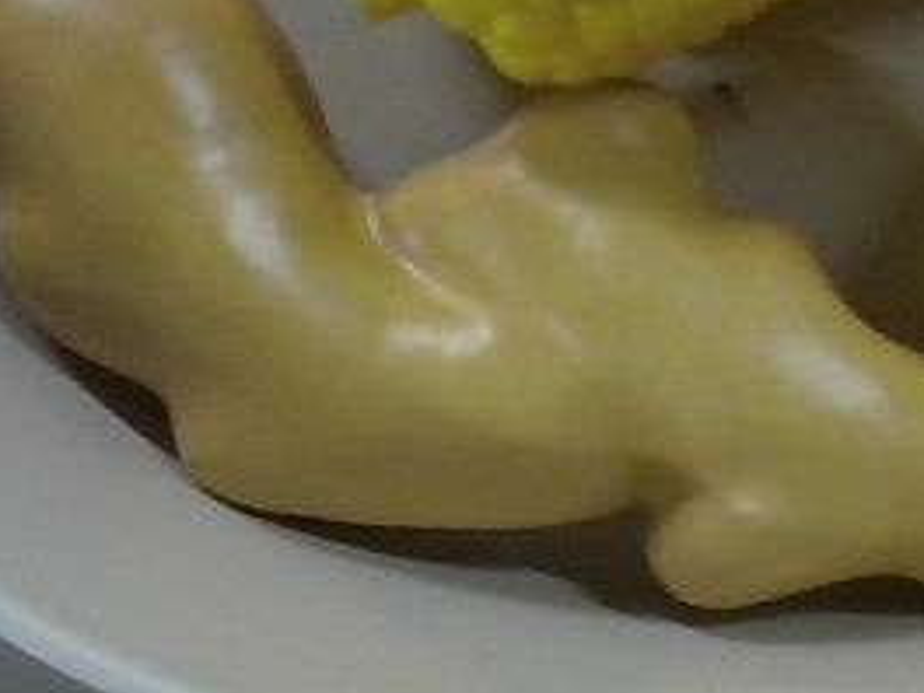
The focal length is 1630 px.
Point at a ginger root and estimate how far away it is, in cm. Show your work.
Location: (530, 337)
Endpoints: (434, 527), (594, 90)
Apparent size = √((594 − 434)² + (527 − 90)²) = 465 px
Actual size ≈ 4.5 cm
Depth = focal length × actual size / apparent size = 1630 × 4.5 / 465 = 15.8 cm
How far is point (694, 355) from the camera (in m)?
0.15
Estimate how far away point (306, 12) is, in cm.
18.0
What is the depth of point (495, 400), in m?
0.15
